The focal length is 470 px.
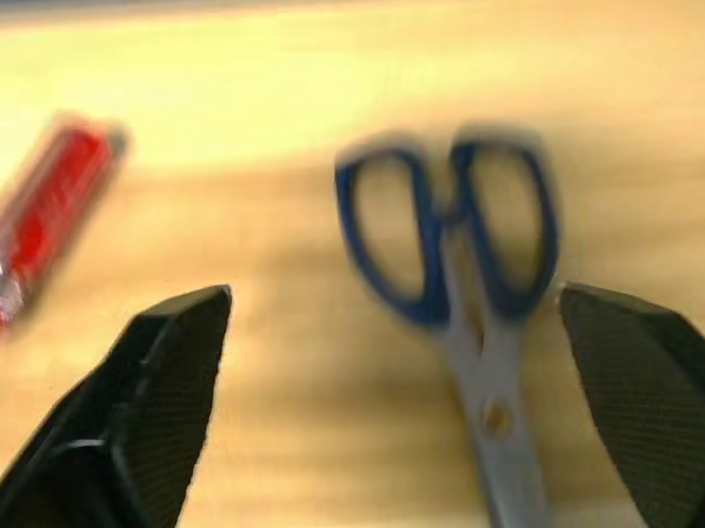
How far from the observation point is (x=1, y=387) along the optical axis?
0.161m

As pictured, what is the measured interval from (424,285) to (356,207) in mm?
43

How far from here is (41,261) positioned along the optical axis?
176 millimetres

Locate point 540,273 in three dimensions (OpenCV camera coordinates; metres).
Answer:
(0.070, 0.004, 0.172)

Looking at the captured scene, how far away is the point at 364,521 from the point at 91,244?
0.145 meters

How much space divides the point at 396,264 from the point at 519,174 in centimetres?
6.7

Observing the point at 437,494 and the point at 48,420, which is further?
the point at 437,494

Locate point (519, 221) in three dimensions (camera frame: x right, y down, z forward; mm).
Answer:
(66, -17, 183)

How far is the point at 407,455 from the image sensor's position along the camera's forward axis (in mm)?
147

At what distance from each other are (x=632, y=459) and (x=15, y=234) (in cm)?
20.6

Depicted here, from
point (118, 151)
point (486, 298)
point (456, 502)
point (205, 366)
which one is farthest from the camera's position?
point (118, 151)

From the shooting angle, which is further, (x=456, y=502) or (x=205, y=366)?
(x=456, y=502)

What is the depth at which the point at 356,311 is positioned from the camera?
0.552 feet

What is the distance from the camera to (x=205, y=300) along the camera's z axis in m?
0.088

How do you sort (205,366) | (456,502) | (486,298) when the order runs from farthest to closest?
(486,298) → (456,502) → (205,366)

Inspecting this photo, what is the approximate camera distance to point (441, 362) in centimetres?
15.9

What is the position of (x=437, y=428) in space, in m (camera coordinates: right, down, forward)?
(0.027, 0.053, 0.150)

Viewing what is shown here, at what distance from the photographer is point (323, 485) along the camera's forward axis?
0.467 ft

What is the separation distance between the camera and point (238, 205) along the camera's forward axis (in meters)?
0.189

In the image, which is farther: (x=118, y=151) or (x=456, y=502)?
(x=118, y=151)

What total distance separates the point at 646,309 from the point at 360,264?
0.108 m

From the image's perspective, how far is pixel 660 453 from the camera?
0.068 meters

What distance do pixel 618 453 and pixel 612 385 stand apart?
0.038 ft
